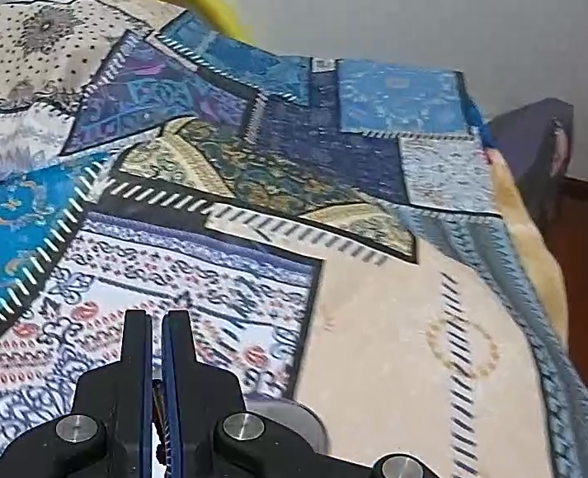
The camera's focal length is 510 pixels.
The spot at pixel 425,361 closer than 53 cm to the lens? yes
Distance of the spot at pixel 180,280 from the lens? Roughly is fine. 33 cm
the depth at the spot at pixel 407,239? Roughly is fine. 40 cm
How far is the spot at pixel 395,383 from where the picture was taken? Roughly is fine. 29 cm
